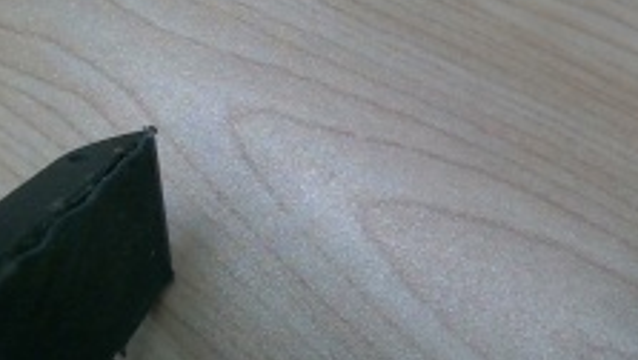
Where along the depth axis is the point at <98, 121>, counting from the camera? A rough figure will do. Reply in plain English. Close to 115 millimetres.
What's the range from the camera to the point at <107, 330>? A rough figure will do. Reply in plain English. Close to 77 millimetres.
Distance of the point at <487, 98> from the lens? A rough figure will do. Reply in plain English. Its depth is about 105 millimetres.
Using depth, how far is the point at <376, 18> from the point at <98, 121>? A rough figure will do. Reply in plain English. Roughly 53 millimetres.
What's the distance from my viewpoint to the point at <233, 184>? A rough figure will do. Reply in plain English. It's about 107 millimetres away.
